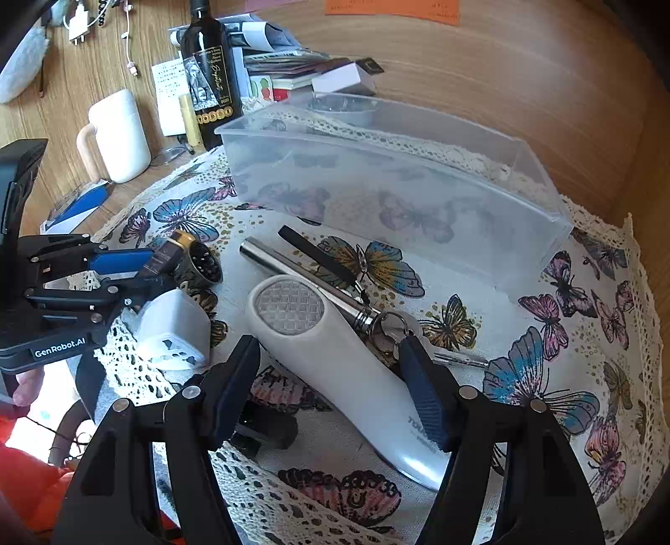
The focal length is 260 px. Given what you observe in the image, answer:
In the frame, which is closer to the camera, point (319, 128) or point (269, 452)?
point (269, 452)

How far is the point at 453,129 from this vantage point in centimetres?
22.7

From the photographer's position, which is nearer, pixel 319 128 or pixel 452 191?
pixel 452 191

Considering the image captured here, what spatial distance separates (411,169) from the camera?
130 millimetres

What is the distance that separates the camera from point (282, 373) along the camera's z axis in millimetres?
128

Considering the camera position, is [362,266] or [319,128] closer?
[362,266]

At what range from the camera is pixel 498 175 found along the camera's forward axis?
252mm

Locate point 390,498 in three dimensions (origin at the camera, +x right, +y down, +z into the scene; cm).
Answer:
(2.9, 10.1, 8.5)

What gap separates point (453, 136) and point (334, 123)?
0.152 metres

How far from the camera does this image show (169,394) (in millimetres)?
115

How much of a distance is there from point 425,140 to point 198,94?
1.021 feet

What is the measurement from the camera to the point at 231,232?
0.649 ft

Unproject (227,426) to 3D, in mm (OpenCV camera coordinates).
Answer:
(-31, 45, 65)

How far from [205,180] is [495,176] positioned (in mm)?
347

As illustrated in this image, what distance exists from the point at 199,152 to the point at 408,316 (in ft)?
1.283

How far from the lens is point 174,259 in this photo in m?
0.156

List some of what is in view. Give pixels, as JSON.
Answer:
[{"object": "wooden wall", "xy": [544, 83]}, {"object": "white mug", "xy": [119, 134]}]

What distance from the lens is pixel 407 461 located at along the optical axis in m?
0.080
